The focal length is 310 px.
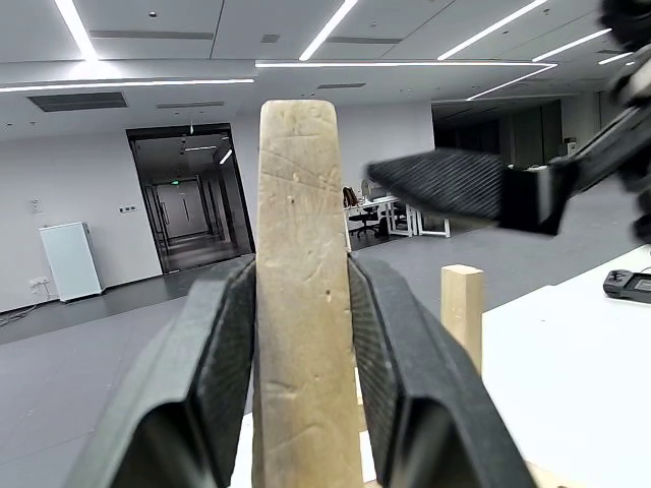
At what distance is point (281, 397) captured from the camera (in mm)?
84

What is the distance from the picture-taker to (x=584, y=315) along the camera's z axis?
1.753ft

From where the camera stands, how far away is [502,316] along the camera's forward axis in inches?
22.52

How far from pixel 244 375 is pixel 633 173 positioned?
19.4 centimetres

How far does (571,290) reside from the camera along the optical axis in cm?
63.8

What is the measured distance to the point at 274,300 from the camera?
8.9 centimetres

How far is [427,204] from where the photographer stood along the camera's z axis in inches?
5.66

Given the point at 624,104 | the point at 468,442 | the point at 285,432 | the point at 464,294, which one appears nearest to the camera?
the point at 468,442

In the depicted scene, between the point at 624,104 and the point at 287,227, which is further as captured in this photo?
the point at 624,104

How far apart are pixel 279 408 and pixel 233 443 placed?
0.016 meters

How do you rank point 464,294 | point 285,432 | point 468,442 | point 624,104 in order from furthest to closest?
point 464,294 > point 624,104 > point 285,432 > point 468,442

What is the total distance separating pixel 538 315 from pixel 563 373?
0.168 meters

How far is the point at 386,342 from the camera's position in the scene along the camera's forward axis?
61 mm

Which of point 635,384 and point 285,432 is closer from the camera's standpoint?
point 285,432

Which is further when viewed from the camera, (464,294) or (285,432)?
(464,294)

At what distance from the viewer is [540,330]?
1.687 ft

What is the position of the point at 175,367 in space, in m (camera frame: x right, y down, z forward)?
(-0.027, 0.021, 0.058)

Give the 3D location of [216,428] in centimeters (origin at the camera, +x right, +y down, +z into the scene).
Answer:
(-2.1, 3.5, 6.2)

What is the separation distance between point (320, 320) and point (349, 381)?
0.019m

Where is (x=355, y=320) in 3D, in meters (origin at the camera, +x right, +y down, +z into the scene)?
(0.009, 0.018, 0.086)

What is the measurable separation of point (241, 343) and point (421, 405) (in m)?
0.044

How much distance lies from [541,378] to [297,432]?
459 millimetres

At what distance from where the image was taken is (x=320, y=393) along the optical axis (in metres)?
0.086
